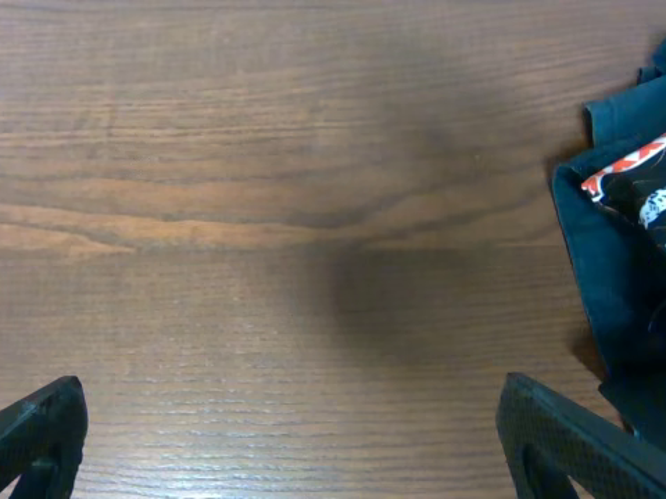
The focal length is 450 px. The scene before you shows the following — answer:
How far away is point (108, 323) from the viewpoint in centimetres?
25.2

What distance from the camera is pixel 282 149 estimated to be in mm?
295

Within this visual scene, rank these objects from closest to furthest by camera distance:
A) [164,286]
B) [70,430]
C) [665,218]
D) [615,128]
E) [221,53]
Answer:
[70,430] → [665,218] → [164,286] → [615,128] → [221,53]

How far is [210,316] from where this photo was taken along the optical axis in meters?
0.256

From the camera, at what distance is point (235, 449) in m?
0.233

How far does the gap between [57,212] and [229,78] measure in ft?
0.488

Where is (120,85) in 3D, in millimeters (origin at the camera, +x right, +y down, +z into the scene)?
(-154, -119, 309)

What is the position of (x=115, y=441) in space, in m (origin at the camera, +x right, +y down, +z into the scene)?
(-0.117, 0.103, 0.231)

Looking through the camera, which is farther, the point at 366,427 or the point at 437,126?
the point at 437,126

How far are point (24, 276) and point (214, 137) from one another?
148 millimetres

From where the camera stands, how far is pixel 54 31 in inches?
12.81

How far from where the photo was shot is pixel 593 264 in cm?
26.9

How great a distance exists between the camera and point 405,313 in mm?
261

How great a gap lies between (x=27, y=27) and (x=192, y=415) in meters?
0.323

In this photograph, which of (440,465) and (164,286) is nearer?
(440,465)

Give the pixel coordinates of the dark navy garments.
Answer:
(654, 264)

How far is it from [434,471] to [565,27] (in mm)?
311

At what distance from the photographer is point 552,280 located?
27.1 centimetres
